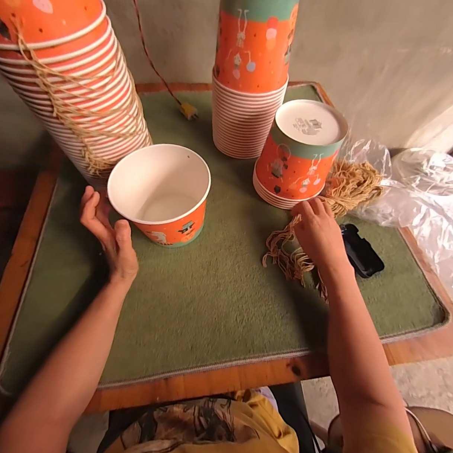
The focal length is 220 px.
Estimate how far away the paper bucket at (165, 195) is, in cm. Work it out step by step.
Endpoints: (107, 190), (209, 190)
Actual span: about 19.7 cm
Span in the image = 209 - 107 = 102 px
Depth = focal length * actual span / span in the image = 220 * 19.7 / 102 = 42.5 cm
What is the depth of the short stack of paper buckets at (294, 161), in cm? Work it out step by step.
Endpoints: (321, 102), (276, 207)
Actual span: about 24.4 cm
Span in the image = sqrt((321 - 276)^2 + (207 - 102)^2) = 114 px
Depth = focal length * actual span / span in the image = 220 * 24.4 / 114 = 47.1 cm
